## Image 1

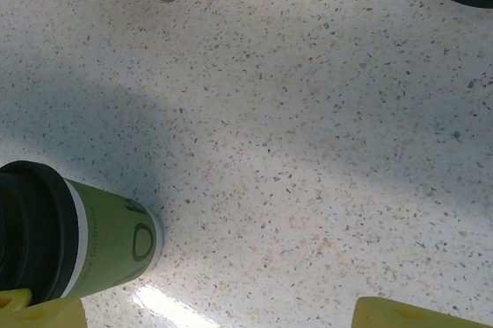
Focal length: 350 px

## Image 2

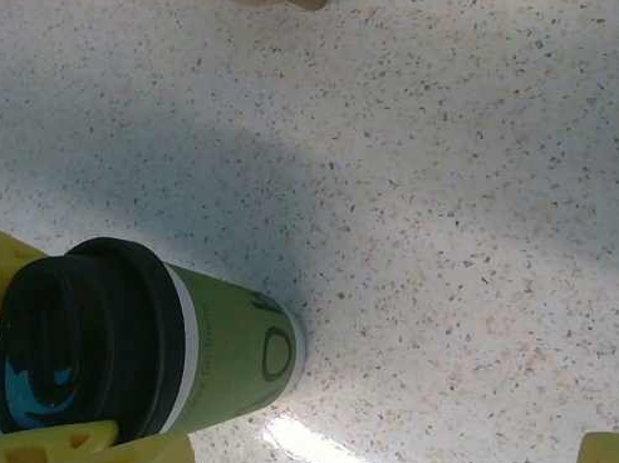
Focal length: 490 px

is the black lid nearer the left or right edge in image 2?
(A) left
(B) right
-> A
